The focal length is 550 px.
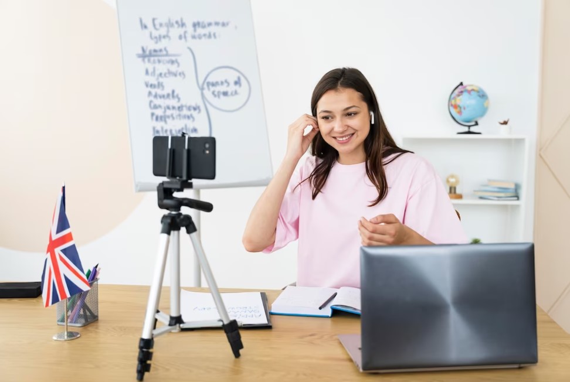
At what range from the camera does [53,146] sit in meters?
3.53

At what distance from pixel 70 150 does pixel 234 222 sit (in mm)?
1164

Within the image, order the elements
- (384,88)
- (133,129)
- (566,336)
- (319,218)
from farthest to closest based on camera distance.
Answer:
(384,88) → (133,129) → (319,218) → (566,336)

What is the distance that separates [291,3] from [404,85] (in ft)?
2.72

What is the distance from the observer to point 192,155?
1.03 m

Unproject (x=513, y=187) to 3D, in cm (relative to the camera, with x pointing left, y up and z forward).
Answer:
(-127, 2, 304)

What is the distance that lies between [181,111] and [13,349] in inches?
65.3

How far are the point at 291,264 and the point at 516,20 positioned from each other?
195cm

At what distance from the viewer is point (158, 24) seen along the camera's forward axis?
2.62 m

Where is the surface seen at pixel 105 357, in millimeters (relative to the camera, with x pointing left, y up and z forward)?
(367, -340, 1118)

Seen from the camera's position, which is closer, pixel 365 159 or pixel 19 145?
pixel 365 159

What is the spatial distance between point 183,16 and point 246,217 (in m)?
1.28

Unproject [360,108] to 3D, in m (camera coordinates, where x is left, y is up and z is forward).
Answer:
(-0.26, 0.28, 1.87)

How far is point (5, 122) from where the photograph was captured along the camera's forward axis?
3.55 m

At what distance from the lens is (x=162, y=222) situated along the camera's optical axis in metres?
1.05

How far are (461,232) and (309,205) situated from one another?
52 cm

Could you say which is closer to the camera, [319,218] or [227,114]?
[319,218]

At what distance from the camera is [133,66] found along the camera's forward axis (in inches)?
103

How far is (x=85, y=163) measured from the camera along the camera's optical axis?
3516 millimetres

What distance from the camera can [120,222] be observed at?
11.5 ft

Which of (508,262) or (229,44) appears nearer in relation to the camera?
(508,262)

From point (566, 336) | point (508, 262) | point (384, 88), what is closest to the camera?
point (508, 262)

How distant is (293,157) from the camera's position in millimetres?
1875
